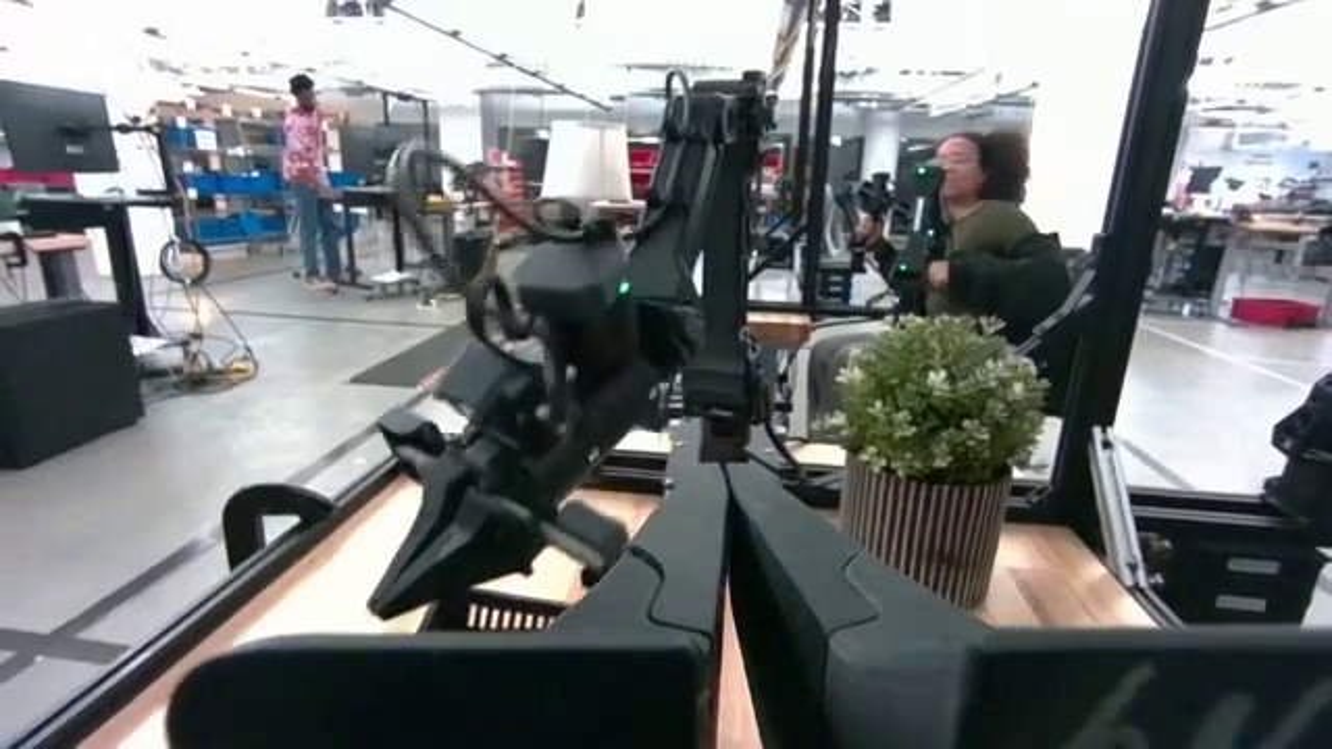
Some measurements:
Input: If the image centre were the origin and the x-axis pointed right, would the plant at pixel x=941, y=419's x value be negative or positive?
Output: positive
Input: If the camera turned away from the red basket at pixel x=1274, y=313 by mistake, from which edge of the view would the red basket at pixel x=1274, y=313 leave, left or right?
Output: right
